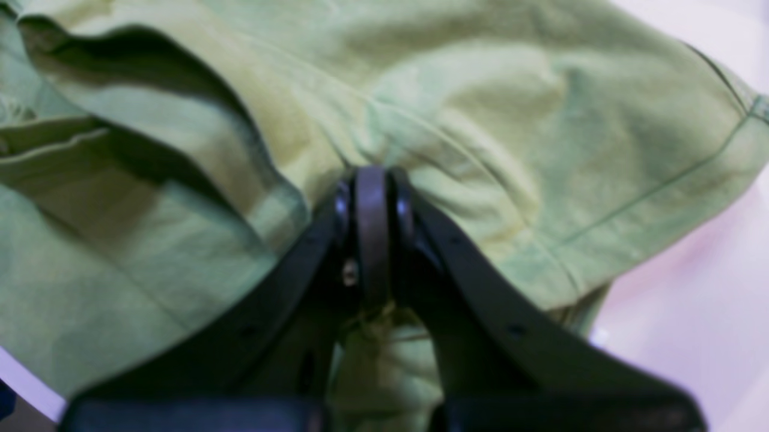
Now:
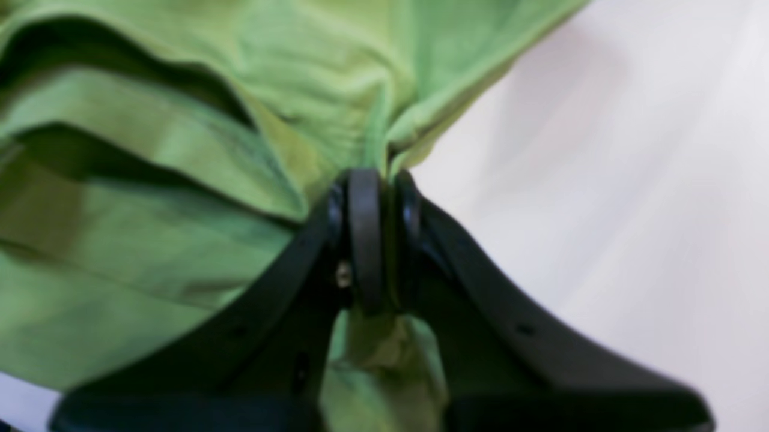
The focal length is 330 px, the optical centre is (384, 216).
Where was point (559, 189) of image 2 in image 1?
[762, 289]
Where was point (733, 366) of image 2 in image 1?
out of view
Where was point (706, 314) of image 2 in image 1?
out of view
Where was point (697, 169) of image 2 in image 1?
out of view
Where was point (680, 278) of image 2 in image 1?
out of view
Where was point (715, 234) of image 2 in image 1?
out of view
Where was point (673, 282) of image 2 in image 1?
out of view
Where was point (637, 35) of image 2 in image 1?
out of view
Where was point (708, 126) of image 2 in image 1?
out of view
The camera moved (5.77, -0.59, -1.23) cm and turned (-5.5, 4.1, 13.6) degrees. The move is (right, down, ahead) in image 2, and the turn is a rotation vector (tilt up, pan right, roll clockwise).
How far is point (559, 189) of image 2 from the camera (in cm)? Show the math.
In image 1: (762, 289)
Lens distortion: too large to triangulate
Depth by eye ≈ 14.3 cm
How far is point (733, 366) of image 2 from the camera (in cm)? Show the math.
In image 1: out of view, so can't triangulate
Depth by eye ≈ 17.6 cm
